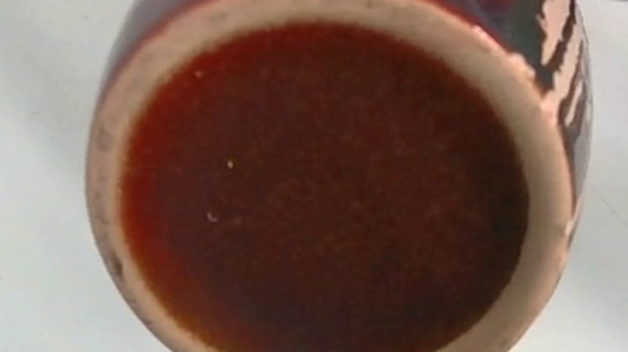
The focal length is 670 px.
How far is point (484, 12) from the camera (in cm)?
6.9
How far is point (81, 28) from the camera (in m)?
0.487
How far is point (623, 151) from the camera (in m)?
0.550
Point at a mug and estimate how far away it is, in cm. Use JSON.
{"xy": [338, 145], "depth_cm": 7.3}
